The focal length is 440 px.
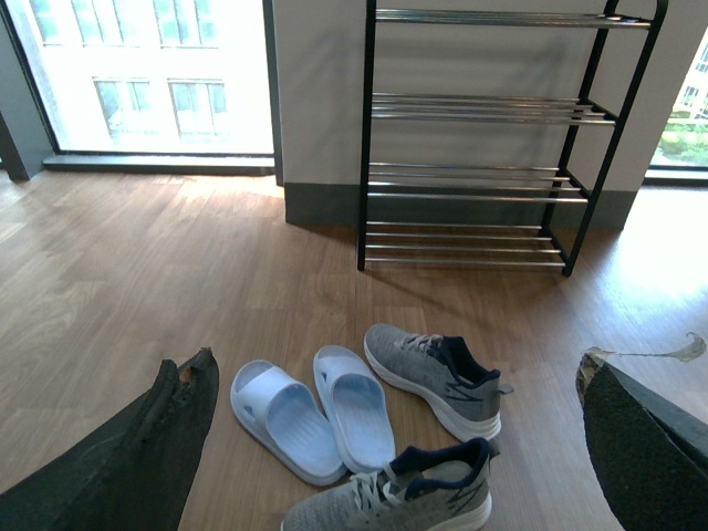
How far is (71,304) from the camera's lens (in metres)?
0.913

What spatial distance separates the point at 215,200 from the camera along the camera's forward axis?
136.1 cm

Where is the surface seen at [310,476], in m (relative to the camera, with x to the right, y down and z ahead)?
(-0.058, 0.277, 0.594)

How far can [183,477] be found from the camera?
8.5cm

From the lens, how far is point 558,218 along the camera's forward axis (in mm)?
1185

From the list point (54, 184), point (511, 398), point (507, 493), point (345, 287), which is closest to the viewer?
point (507, 493)

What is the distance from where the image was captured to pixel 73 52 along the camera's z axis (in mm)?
1552

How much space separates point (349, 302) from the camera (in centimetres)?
91.6

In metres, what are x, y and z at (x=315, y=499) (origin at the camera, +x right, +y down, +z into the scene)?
(-0.045, 0.272, 0.523)

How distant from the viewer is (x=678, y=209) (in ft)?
4.166

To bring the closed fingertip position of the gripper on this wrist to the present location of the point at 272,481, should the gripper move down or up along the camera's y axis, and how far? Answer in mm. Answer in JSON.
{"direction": "down", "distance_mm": 268}

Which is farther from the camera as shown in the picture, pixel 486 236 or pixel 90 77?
pixel 90 77

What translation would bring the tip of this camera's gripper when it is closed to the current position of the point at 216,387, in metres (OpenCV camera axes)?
(-0.041, 0.006, 0.001)

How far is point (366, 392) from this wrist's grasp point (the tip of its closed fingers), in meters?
0.600

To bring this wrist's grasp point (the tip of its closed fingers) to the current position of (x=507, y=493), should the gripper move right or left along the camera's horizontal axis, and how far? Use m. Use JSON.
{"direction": "right", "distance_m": 0.199}

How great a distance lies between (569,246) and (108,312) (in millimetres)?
1070

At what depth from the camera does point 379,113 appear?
894 mm

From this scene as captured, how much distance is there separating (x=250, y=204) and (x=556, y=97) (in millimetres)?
871

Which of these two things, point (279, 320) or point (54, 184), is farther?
point (54, 184)

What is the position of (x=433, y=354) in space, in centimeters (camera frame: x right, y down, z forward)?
(12.3, 12.9, 68.3)

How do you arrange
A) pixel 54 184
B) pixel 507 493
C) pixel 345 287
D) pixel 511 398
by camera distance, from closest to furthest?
pixel 507 493, pixel 511 398, pixel 345 287, pixel 54 184

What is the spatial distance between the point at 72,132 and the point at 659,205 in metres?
2.036

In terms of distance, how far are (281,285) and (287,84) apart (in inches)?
18.99

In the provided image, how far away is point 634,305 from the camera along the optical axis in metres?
0.906

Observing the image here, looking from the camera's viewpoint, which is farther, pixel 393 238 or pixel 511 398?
pixel 393 238

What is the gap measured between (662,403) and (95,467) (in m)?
0.096

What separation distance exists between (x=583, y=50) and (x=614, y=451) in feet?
3.691
